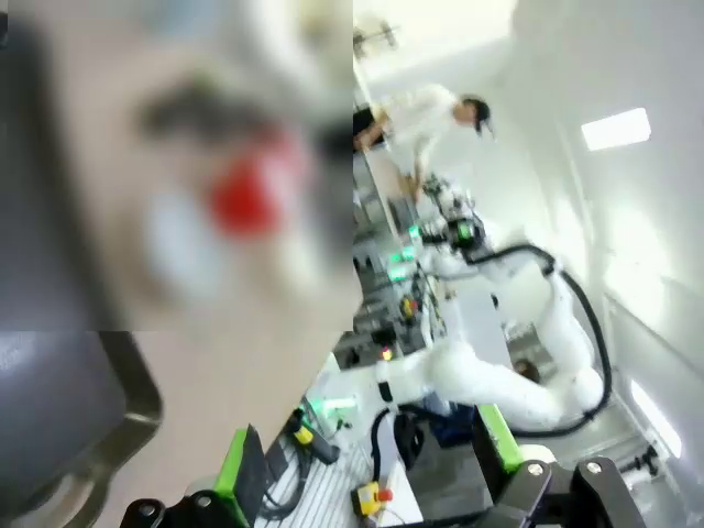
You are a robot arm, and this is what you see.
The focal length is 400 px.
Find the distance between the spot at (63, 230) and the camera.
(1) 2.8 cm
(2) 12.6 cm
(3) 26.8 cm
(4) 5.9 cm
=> 3
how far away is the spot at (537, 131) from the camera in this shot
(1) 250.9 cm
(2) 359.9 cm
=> 2
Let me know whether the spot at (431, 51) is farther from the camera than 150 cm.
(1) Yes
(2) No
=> 1
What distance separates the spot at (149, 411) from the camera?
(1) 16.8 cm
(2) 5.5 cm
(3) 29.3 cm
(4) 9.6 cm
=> 3
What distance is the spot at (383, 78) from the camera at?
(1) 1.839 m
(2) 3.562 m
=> 2
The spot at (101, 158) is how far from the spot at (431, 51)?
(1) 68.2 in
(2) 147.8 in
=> 2
